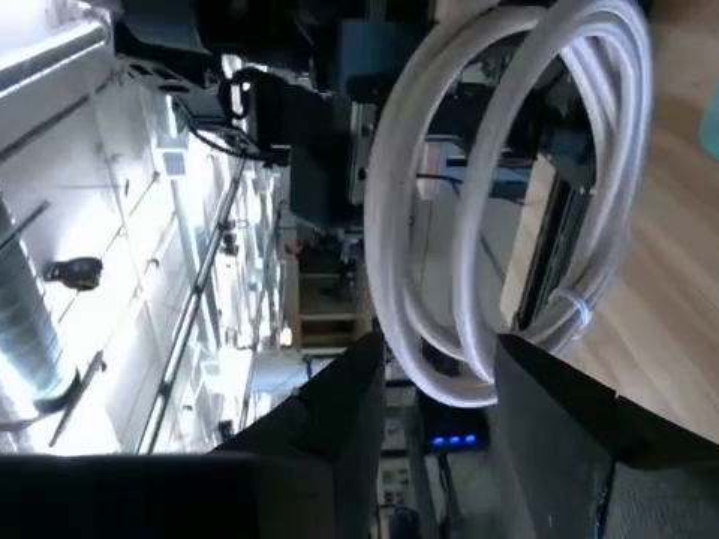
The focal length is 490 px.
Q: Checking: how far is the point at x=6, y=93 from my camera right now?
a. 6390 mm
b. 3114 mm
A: b.
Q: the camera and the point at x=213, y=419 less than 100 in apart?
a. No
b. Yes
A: a.
